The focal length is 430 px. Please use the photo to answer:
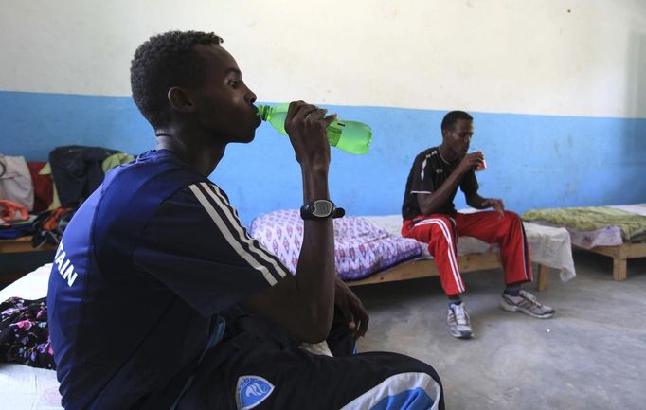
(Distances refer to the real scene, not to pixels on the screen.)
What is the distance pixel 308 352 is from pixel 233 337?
0.55 ft

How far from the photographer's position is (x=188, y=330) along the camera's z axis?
72cm

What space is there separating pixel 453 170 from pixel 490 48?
1.90 m

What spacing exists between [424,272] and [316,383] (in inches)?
68.5

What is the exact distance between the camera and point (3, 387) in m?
1.01

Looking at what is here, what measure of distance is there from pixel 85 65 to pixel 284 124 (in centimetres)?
245

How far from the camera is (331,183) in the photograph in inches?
132

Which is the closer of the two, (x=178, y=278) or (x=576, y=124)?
(x=178, y=278)

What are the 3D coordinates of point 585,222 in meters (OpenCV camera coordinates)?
(1.85, 0.13, 3.03)

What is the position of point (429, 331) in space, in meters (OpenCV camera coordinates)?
(0.52, 0.62, 2.08)

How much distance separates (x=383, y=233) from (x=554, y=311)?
3.28 ft

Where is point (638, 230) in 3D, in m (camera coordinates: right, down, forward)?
(2.12, 0.17, 2.88)

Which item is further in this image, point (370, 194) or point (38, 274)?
point (370, 194)

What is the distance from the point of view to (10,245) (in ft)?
7.55

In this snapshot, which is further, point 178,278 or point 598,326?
point 598,326

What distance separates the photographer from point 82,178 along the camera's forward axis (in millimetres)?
2533

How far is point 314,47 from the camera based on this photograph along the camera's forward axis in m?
3.19

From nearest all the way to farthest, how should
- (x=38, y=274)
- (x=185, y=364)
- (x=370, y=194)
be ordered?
(x=185, y=364) < (x=38, y=274) < (x=370, y=194)

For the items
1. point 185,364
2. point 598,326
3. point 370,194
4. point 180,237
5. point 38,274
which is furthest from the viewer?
point 370,194

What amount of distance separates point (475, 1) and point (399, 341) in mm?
2971

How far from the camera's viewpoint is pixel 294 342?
102 centimetres

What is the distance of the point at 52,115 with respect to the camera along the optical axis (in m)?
2.71

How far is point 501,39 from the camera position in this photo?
3.72m
